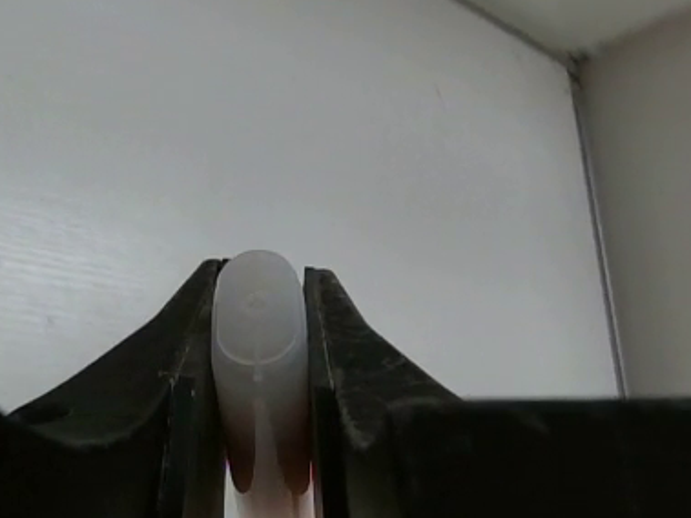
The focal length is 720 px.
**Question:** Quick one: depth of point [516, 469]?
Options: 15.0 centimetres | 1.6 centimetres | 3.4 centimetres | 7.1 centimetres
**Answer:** 3.4 centimetres

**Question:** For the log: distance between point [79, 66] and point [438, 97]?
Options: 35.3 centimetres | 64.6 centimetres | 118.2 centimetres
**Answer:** 35.3 centimetres

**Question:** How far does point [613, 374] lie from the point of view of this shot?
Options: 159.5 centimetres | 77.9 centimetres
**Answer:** 77.9 centimetres

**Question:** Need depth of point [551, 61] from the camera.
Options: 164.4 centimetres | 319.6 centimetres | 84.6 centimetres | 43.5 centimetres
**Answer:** 84.6 centimetres

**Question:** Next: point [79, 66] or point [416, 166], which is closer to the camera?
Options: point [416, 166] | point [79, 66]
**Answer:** point [79, 66]

